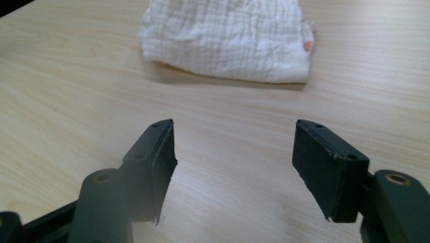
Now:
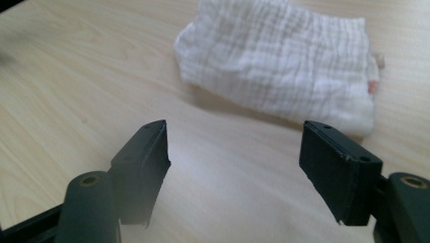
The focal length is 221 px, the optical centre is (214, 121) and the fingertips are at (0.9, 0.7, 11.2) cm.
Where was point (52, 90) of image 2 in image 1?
[21, 90]
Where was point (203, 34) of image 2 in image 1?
[157, 12]
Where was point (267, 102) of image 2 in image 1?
[220, 65]
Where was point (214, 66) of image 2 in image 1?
[170, 38]
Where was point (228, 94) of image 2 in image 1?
[186, 63]
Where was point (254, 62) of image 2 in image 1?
[204, 31]
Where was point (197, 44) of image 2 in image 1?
[153, 21]
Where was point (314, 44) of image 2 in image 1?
[255, 15]
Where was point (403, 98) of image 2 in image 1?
[333, 52]
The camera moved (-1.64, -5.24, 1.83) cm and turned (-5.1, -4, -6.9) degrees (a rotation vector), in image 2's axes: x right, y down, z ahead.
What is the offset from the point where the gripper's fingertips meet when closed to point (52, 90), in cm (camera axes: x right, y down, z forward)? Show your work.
Match in image 1: (21, 90)
Lens distortion: small
With the camera's turn undone = (21, 90) rotated by (5.1, 4, 6.9) degrees = (49, 51)
Parallax in y = 51 - 90 = -39 px
Pixels from centre = 51 - 121 = -70 px
Depth = (focal length * move down - pixels from centre * move ahead) / parallax = (221 * (-5.24) - (-70) * 1.83) / (-39) = (-1158.04 - (-128.1)) / (-39) = -1029.94 / (-39) = 26.4 cm
Right of the camera: about -19.6 cm
Down from the camera: about -3.7 cm
Offset = (right, down, depth) - fingertips = (-19.6, -3.7, 26.4) - (0.9, 0.7, 11.2) = (-20.5, -4.4, 15.2) cm
Would closing now pinch that exact spot? no
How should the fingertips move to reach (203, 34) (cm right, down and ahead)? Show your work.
Match in image 1: (157, 12)
Lens distortion: small
With the camera's turn undone = (157, 12) rotated by (5.1, 4, 6.9) degrees = (186, -17)
Parallax in y = -17 - 34 = -51 px
Pixels from centre = -17 - 121 = -138 px
Depth = (focal length * move down - pixels from centre * move ahead) / parallax = (221 * (-5.24) - (-138) * 1.83) / (-51) = (-1158.04 - (-252.54)) / (-51) = -905.5 / (-51) = 17.8 cm
Right of the camera = (x - centre x) * depth / focal length = (203 - 214) * 17.8 / 221 = -0.9 cm
Down from the camera = (y - centre y) * depth / focal length = (34 - 121) * 17.8 / 221 = -7.0 cm
Offset = (right, down, depth) - fingertips = (-0.9, -7.0, 17.8) - (0.9, 0.7, 11.2) = (-1.8, -7.7, 6.6) cm
Would closing now pinch that exact spot? no
